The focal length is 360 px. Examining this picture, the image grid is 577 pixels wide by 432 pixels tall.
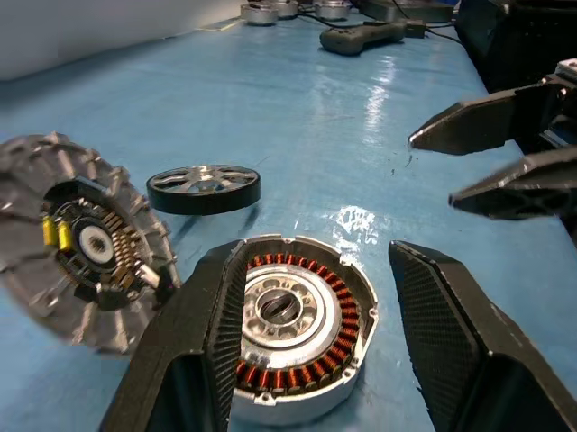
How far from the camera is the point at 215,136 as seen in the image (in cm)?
37.7

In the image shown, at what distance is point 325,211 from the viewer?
0.280m

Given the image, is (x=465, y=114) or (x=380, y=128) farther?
(x=380, y=128)

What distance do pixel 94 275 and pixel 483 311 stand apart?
125mm

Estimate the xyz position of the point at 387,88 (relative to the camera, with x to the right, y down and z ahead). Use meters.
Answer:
(0.148, -0.195, 0.515)

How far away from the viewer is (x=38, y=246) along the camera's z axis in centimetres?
10.8

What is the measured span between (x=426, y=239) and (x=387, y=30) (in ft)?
2.060

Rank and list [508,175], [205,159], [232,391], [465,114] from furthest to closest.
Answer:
[205,159] → [465,114] → [508,175] → [232,391]

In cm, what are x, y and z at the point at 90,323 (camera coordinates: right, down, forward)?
(-6.2, 3.3, 11.2)

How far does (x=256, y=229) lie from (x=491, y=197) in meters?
0.169

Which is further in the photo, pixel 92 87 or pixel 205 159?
pixel 92 87

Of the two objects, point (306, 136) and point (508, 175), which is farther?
point (306, 136)

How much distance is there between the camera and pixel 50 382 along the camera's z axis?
16.5 cm

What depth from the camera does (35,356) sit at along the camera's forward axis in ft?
0.574

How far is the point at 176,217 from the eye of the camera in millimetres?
270

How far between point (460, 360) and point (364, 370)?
119 millimetres

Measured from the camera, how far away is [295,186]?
1.002ft

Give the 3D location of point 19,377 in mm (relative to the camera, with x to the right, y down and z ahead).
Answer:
(-126, 74, 167)

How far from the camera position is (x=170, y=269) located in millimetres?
172

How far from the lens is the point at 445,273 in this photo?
0.257 feet

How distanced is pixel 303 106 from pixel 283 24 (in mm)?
567

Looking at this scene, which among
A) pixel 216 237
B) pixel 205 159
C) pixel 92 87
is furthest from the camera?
pixel 92 87

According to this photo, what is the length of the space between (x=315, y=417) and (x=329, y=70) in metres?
0.542
